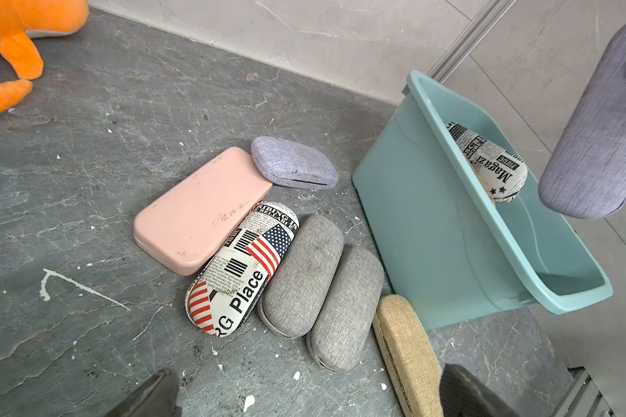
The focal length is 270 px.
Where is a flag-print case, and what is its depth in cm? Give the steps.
Location: (244, 271)
Edges: (200, 328), (286, 206)
Apparent span = √((286 - 200)² + (328 - 206)²) = 149 px
Real span ≈ 15.8 cm
Distance from the camera = focal length · real span / apparent span = 270 · 15.8 / 149 = 28.6 cm
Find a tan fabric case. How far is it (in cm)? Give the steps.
Location: (408, 367)
Edges: (392, 383), (439, 365)
Apparent span = √((439 - 392)² + (383 - 365)²) = 50 px
Real span ≈ 6.0 cm
Distance from the camera = focal length · real span / apparent span = 270 · 6.0 / 50 = 32.4 cm
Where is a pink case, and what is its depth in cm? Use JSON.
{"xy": [197, 216], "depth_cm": 27.2}
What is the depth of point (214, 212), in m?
0.283
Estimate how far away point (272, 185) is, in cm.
34.8
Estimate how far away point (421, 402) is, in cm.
29.2
